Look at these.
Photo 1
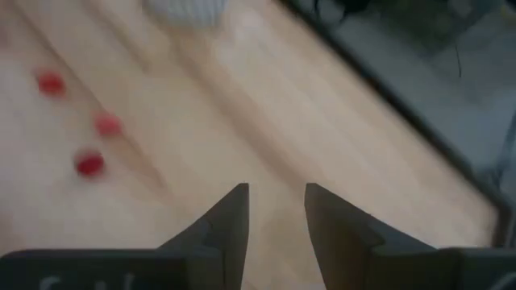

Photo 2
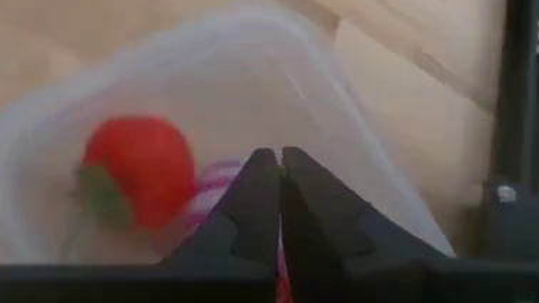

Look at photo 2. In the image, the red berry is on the left.
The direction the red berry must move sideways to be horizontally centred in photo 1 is right.
